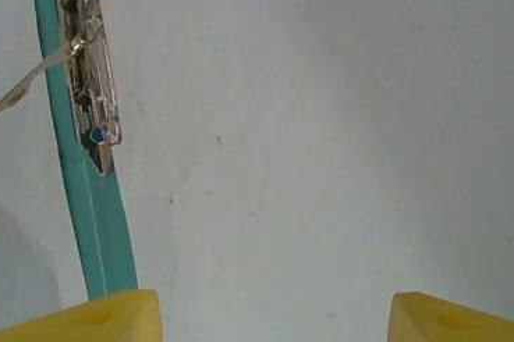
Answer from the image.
> Would the clip have to move rightward in the picture to reach its centre?
yes
> If arms enter from the left and right edges of the photo and the nearer arm always does the grasp, should the left arm take the clip?
yes
